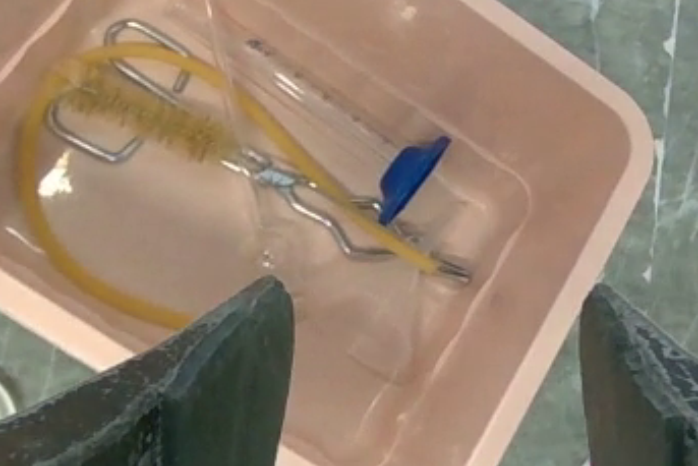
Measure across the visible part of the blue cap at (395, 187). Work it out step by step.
Physical size ≈ 4.7 cm
Edge pixels: (377, 213), (429, 143)
Apparent size = sqrt((429 - 377)^2 + (213 - 143)^2) = 87 px
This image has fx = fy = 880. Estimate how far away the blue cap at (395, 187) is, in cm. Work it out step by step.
Distance from the camera = focal length * physical size / apparent size = 880 * 4.7 / 87 = 47.5 cm
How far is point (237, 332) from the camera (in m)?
0.113
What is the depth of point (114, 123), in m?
0.463
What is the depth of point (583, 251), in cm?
36.7
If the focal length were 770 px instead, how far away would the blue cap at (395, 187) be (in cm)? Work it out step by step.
Distance from the camera = focal length * physical size / apparent size = 770 * 4.7 / 87 = 41.6 cm
